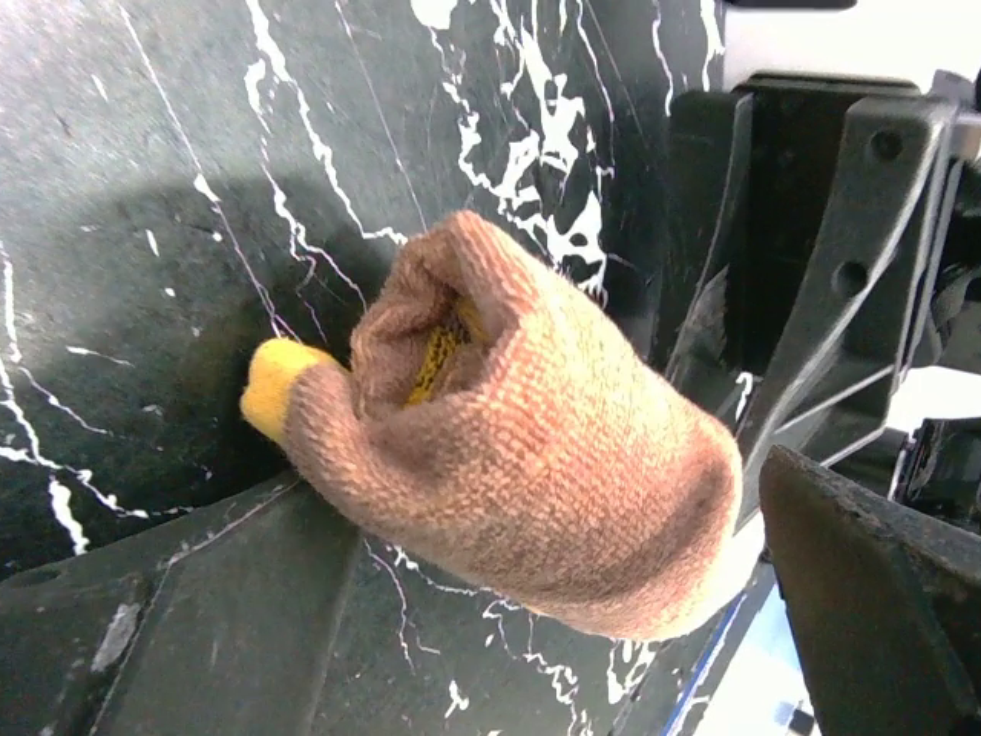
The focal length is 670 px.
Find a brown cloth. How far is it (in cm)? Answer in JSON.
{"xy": [551, 479], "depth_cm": 10.2}
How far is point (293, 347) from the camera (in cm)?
11.8
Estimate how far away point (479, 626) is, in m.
0.207
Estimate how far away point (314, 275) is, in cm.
13.2
